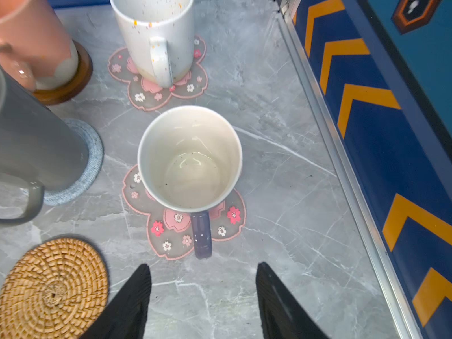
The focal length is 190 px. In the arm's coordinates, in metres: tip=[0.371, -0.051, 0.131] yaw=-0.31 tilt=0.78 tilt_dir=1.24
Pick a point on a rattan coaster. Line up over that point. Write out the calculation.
Rattan coaster: pixel (53, 290)
Where the gripper would land: (199, 256)
Error right in the image ≈ -0.150 m
Error up in the image ≈ -0.036 m
Image right, in the arm's axes = (cos(yaw), sin(yaw)) = (cos(-0.31), sin(-0.31)) = (0.952, -0.305)
Image up, in the arm's axes = (-sin(yaw), cos(yaw)) = (0.305, 0.952)
Move = error right × image right + error up × image up = -0.150 × (0.952, -0.305) + (-0.036) × (0.305, 0.952) = (-0.154, 0.011) m
Goal = tip + move = (0.371, -0.051) + (-0.154, 0.011) = (0.217, -0.040) m
Distance to move = √((-0.154)² + 0.011²) = 0.154 m
Already lined up (within 0.02 m)? 0.154 ≥ 0.02, so no
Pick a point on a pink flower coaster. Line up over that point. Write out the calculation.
Pink flower coaster: pixel (173, 234)
Where the gripper would land: (199, 256)
Error right in the image ≈ -0.029 m
Error up in the image ≈ 0.015 m
Image right, in the arm's axes = (cos(yaw), sin(yaw)) = (cos(-0.31), sin(-0.31)) = (0.952, -0.305)
Image up, in the arm's axes = (-sin(yaw), cos(yaw)) = (0.305, 0.952)
Move = error right × image right + error up × image up = -0.029 × (0.952, -0.305) + 0.015 × (0.305, 0.952) = (-0.023, 0.023) m
Goal = tip + move = (0.371, -0.051) + (-0.023, 0.023) = (0.348, -0.028) m
Distance to move = √((-0.023)² + 0.023²) = 0.033 m
Already lined up (within 0.02 m)? 0.033 ≥ 0.02, so no
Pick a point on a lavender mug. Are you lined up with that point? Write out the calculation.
Lavender mug: pixel (190, 158)
Where the gripper would land: (199, 256)
Error right in the image ≈ -0.010 m
Error up in the image ≈ 0.102 m
Image right, in the arm's axes = (cos(yaw), sin(yaw)) = (cos(-0.31), sin(-0.31)) = (0.952, -0.305)
Image up, in the arm's axes = (-sin(yaw), cos(yaw)) = (0.305, 0.952)
Move = error right × image right + error up × image up = -0.010 × (0.952, -0.305) + 0.102 × (0.305, 0.952) = (0.022, 0.100) m
Goal = tip + move = (0.371, -0.051) + (0.022, 0.100) = (0.393, 0.049) m
Distance to move = √(0.022² + 0.100²) = 0.102 m
Lined up (within 0.02 m)? 0.102 ≥ 0.02, so no
